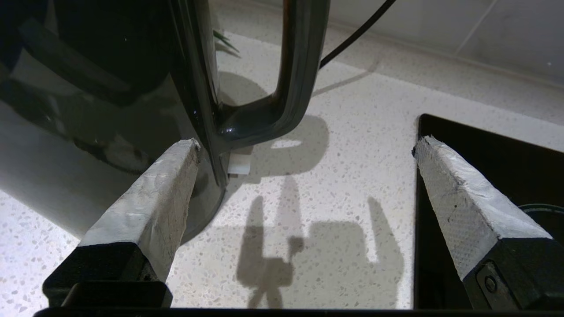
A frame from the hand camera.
Need depth of pixel (273, 210) from the camera. Roughly is fine. Tell me briefly.
Answer:
Looks like 276 mm.
Report the point-to-point distance between pixel (300, 180) and pixel (456, 241). Roughly is fine. Tell me briefly.
Answer:
Around 202 mm, point to point.
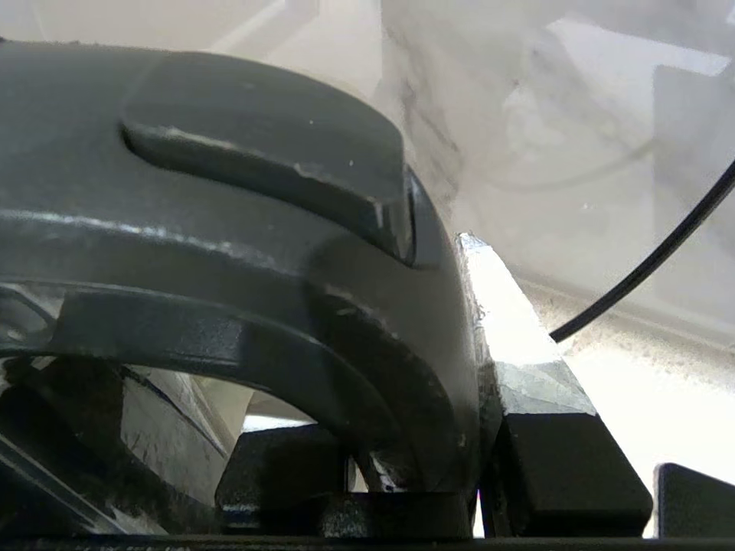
Need depth of pixel (578, 286) from the camera. Roughly is fine. Tell me briefly.
Answer:
Looks like 327 mm.
Report the point-to-point distance between pixel (706, 89) and pixel (641, 383). Roughly is fine. Tell me briefly.
Answer:
Around 195 mm, point to point.
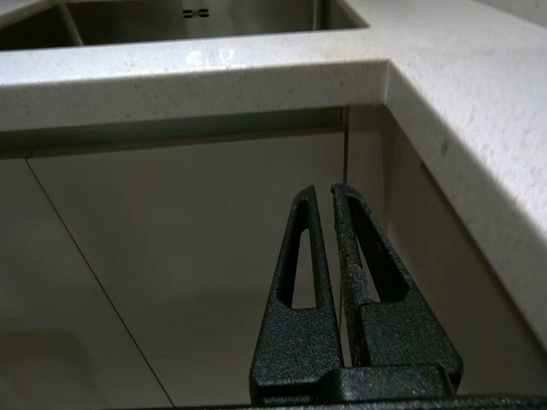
Need depth of pixel (399, 181) from the camera. Roughly is fine. Tell me briefly.
Answer:
Looks like 348 mm.
Report the point-to-point distance between pixel (94, 349) and pixel (160, 147). Roughly is fine. Tell me briefly.
Answer:
Around 369 mm, point to point.
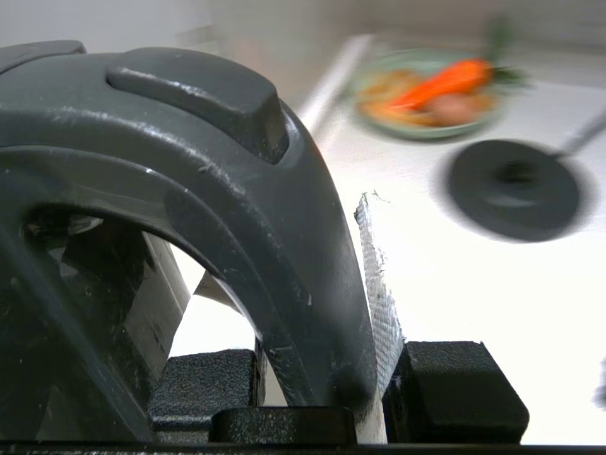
Need depth of pixel (333, 53) from the camera. Roughly is fine. Tell me briefly.
Answer:
Looks like 640 mm.
Report the point-to-point distance between pixel (400, 165) and pixel (564, 275). Roughly is fine. Tell me briefly.
Answer:
Around 201 mm, point to point.
